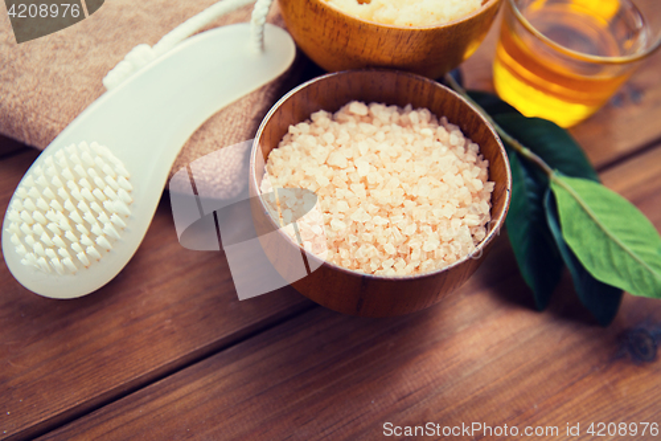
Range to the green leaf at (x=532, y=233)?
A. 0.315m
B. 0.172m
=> A
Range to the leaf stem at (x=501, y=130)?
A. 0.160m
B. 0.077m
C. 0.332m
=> C
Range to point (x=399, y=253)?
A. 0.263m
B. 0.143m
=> A
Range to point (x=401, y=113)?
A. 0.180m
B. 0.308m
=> B
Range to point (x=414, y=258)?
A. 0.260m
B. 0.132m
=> A
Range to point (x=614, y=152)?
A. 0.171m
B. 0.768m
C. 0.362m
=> C
